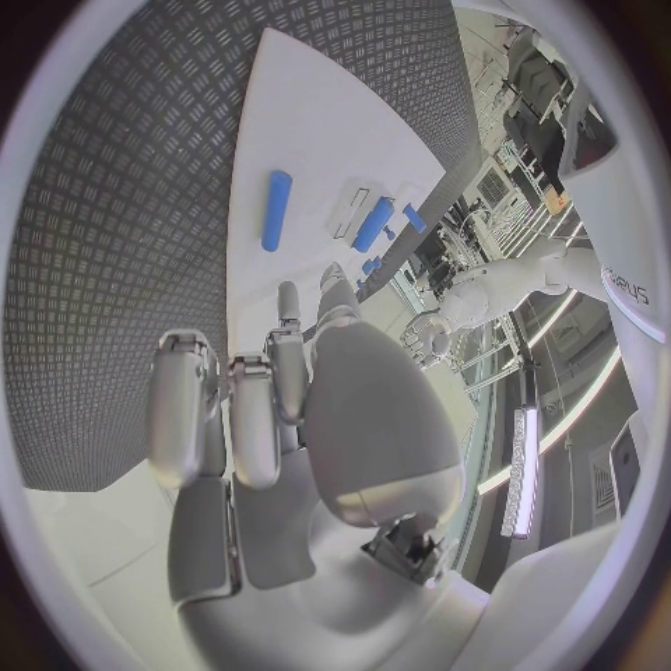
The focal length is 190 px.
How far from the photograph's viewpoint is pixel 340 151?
0.120m

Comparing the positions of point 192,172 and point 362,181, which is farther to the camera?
point 362,181

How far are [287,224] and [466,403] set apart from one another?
58.19 inches

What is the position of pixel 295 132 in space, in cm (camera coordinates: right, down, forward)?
(-2.0, -9.9, 8.9)

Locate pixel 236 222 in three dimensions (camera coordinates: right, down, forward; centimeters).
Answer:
(-6.4, -6.2, 11.4)

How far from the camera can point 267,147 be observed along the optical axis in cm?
8.7

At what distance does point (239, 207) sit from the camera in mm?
107

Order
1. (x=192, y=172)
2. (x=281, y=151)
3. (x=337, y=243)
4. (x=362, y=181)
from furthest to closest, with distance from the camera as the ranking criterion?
(x=337, y=243) → (x=362, y=181) → (x=281, y=151) → (x=192, y=172)

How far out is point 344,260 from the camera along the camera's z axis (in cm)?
28.6

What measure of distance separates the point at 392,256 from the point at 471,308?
0.807 ft

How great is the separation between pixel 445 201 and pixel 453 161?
207 millimetres

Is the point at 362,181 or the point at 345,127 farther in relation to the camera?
the point at 362,181

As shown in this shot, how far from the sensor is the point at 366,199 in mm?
172

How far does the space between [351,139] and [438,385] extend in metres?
1.312

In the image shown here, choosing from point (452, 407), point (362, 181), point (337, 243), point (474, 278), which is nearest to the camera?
point (362, 181)

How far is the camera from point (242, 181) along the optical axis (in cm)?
9.4

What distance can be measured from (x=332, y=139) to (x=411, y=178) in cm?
17.1

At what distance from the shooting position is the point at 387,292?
4.181 ft

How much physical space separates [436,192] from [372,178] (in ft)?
0.914

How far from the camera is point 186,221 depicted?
0.088m

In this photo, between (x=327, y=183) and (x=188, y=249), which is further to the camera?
(x=327, y=183)

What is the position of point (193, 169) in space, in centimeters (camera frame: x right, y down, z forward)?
(-7.2, -7.0, 7.0)

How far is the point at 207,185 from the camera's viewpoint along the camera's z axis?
82mm
